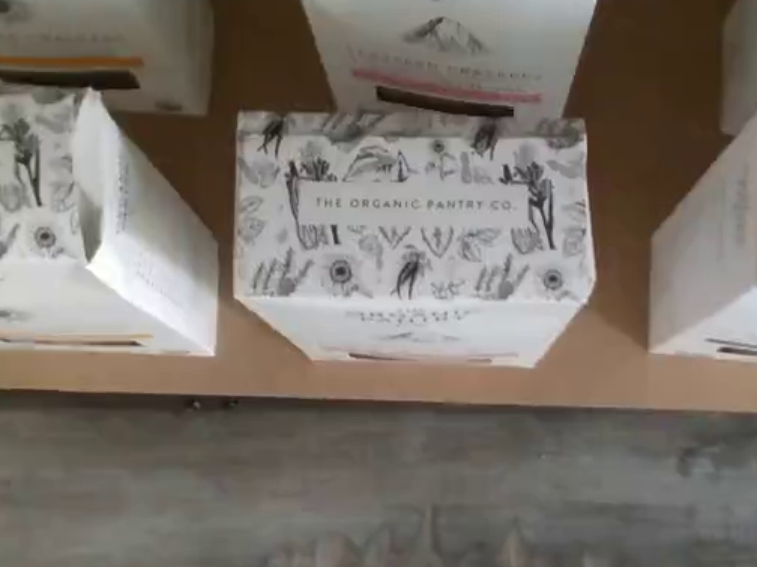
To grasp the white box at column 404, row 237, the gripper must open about 11.8 cm.
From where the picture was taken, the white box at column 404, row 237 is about 30.2 cm away.
